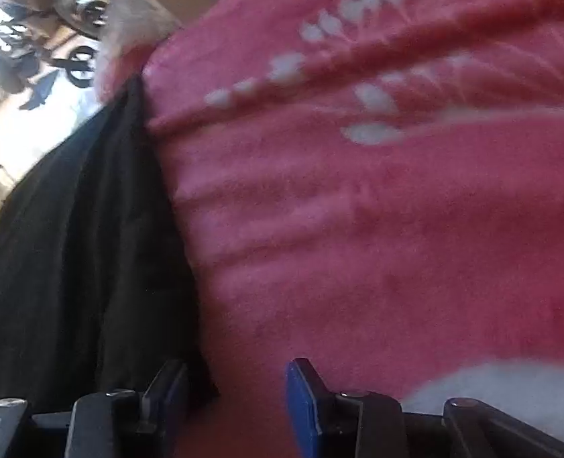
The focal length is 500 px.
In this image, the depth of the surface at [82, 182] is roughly 0.30 m.
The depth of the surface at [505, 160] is 0.16 m.
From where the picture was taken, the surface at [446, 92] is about 0.19 m away.
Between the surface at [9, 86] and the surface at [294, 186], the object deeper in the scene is the surface at [9, 86].
